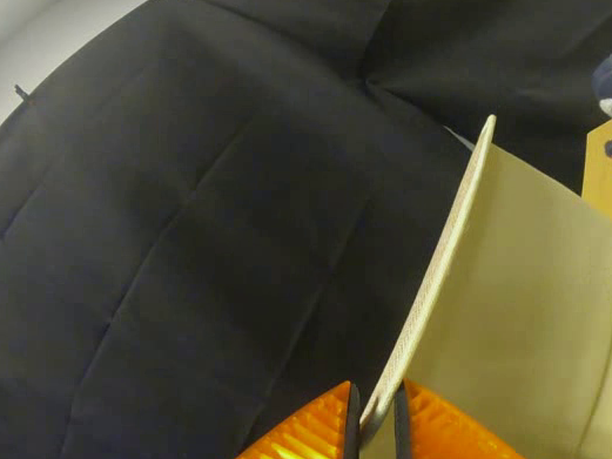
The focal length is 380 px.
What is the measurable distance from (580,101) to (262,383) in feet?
3.181

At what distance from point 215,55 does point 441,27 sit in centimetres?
54.2

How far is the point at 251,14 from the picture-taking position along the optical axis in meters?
0.947

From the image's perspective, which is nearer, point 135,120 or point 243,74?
point 135,120

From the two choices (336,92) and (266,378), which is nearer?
(266,378)

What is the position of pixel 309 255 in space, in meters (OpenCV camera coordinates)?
(0.006, 0.058, 0.761)

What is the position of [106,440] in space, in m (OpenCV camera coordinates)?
(-0.400, 0.440, 0.545)

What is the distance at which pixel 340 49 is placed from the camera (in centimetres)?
93.5

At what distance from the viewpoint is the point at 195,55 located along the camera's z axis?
839 millimetres

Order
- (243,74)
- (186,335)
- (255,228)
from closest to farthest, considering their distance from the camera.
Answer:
(186,335) → (255,228) → (243,74)

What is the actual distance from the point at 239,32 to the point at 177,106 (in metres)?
0.317

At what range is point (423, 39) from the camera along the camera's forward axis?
2.555 ft

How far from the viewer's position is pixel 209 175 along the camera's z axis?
2.497 feet

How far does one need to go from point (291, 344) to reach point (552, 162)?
85.9 cm

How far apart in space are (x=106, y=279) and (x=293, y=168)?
0.460m

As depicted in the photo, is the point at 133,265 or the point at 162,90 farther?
the point at 162,90

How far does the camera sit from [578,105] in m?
0.682

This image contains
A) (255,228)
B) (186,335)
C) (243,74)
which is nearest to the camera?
(186,335)

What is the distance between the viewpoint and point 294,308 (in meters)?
0.721

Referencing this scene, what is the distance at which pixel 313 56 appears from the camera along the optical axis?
0.927m

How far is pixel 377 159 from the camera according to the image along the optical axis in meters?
0.878

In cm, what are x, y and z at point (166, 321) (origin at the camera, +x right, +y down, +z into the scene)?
(-26.1, 18.7, 65.6)

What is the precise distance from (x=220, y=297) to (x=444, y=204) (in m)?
0.579
